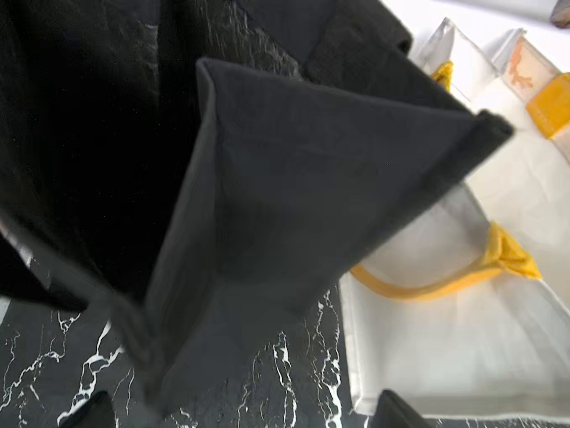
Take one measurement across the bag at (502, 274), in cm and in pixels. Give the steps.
Actual size ≈ 32.2 cm
Edge pixels: (494, 417), (518, 32)
Size in the image = √((518 - 494)² + (417 - 32)²) = 386 px
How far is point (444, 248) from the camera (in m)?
0.206
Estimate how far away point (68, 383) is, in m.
0.306
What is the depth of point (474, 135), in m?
0.099
